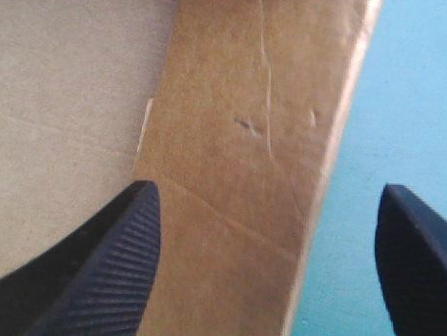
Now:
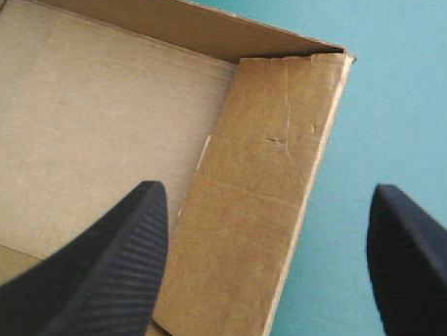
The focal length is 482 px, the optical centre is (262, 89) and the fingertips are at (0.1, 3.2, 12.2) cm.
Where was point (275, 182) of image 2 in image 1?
[253, 202]
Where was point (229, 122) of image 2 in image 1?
[177, 82]
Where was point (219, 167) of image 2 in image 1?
[167, 154]
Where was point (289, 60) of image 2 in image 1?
out of view
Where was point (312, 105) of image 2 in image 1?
[310, 71]
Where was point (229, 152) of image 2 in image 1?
[179, 133]
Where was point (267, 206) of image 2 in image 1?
[243, 242]
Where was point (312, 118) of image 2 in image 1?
[311, 96]
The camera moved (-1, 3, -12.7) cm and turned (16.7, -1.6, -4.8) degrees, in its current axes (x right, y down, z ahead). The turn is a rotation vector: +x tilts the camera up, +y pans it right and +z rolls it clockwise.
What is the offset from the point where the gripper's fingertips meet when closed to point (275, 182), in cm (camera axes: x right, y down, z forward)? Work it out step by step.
Same point in image 1: (253, 202)
Lens distortion: small
Without the rotation = (253, 202) rotated by (-16.7, 1.6, 4.8) degrees = (249, 365)
Shift in y = 365 - 182 = 183 px
Pixels from centre = 365 - 89 = 276 px
Depth = (focal length * move down - pixels from centre * move ahead) / shift = (482 * 3 - 276 * (-12.7)) / 183 = (1446 - (-3505.2)) / 183 = 4951.2 / 183 = 27.1 cm
Right of the camera = (x - centre x) * depth / focal length = (275 - 262) * 27.1 / 482 = 0.7 cm
Down from the camera = (y - centre y) * depth / focal length = (182 - 89) * 27.1 / 482 = 5.2 cm
From the fingertips = (right, down, depth) - fingertips = (0.7, 5.2, 27.1) - (0.1, 3.2, 12.2) = (0.6, 2.0, 14.9) cm
Between the fingers? no
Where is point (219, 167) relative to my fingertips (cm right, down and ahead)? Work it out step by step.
Same point in image 1: (167, 154)
Lens distortion: small
Without the rotation = (167, 154) rotated by (-16.7, 1.6, 4.8) degrees = (162, 298)
Shift in y = 298 - 167 = 131 px
Pixels from centre = 298 - 89 = 209 px
Depth = (focal length * move down - pixels from centre * move ahead) / shift = (482 * 3 - 209 * (-12.7)) / 131 = (1446 - (-2654.3)) / 131 = 4100.3 / 131 = 31.3 cm
Right of the camera = (x - centre x) * depth / focal length = (219 - 262) * 31.3 / 482 = -2.8 cm
Down from the camera = (y - centre y) * depth / focal length = (167 - 89) * 31.3 / 482 = 5.1 cm
From the fingertips = (right, down, depth) - fingertips = (-2.8, 5.1, 31.3) - (0.1, 3.2, 12.2) = (-2.9, 1.9, 19.1) cm
Between the fingers? no
